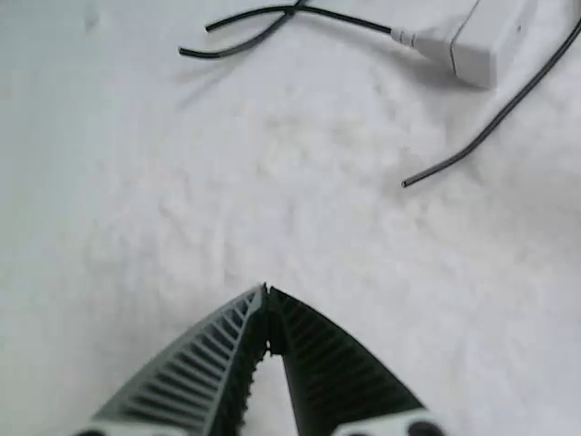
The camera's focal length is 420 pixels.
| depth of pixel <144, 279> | 0.192 m |
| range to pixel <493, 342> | 0.153 m |
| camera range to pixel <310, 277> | 0.174 m |
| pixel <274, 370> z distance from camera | 0.168 m |
